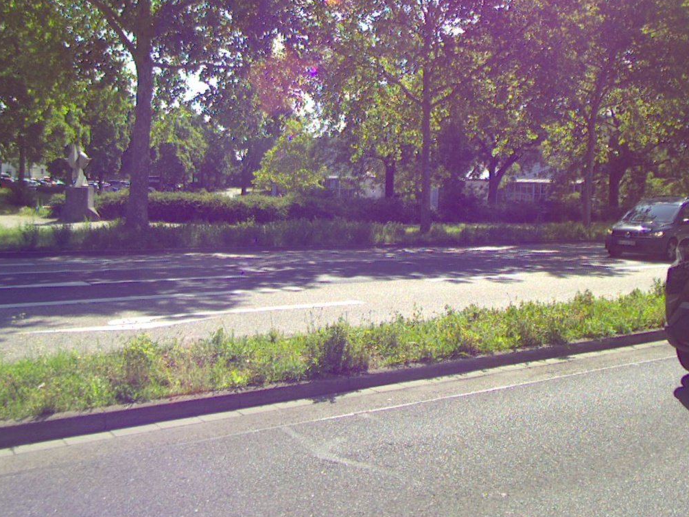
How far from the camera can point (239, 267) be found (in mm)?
12924

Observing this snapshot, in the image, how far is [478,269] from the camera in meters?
14.5

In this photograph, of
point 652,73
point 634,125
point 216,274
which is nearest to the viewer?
point 216,274

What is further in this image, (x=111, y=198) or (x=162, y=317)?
(x=111, y=198)

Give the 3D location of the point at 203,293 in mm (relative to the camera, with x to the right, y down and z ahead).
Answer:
(-2039, 482, 9595)

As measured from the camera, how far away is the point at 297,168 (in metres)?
66.7

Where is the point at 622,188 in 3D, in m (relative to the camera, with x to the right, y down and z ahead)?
(25.12, -6.27, 65.06)

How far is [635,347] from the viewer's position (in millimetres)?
5613

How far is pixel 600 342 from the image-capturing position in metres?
7.64

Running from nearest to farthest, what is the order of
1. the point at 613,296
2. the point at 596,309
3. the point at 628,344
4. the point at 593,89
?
the point at 628,344, the point at 596,309, the point at 613,296, the point at 593,89

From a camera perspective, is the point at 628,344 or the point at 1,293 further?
the point at 1,293

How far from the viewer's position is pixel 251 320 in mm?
7872

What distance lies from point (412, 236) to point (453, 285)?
37.5ft

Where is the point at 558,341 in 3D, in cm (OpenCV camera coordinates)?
(215, 80, 730)

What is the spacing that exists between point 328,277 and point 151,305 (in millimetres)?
4221

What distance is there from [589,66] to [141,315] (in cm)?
3526

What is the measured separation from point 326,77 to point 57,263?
13.5 metres

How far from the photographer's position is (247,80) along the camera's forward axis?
26.6 metres

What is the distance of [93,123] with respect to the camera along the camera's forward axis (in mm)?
48286

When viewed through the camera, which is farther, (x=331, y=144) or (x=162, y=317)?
(x=331, y=144)

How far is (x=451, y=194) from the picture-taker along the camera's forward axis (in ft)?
138

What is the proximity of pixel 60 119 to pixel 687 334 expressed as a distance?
34.0m

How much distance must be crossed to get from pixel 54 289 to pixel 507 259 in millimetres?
11272
